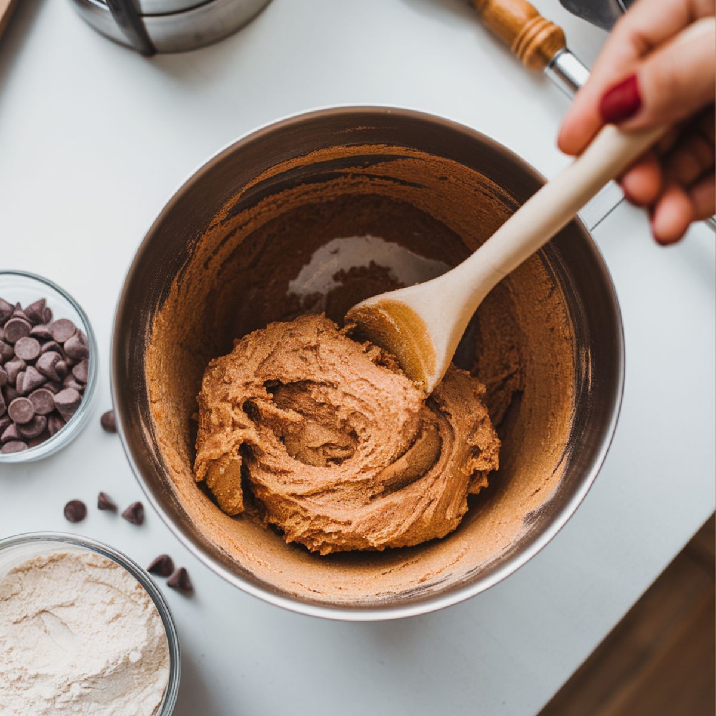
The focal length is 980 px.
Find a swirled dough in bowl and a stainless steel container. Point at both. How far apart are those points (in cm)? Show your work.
Swirled dough in bowl: pixel (340, 440), depth ~ 46.6 cm
Stainless steel container: pixel (172, 265), depth ~ 43.5 cm
Offset in the image plane ~ 10.9 cm
Depth offset = 46.6 - 43.5 = 3.1 cm
Straight-line distance = sqrt(offset in the image plane**2 + depth offset**2) = sqrt(10.9**2 + 3.1**2) = 11.3 cm
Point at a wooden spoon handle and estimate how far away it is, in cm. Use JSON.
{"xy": [548, 210], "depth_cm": 37.6}
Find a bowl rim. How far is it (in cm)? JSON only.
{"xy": [465, 587], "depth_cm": 39.9}
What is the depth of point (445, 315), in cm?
43.8
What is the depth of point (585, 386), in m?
0.432
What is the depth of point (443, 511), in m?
0.451
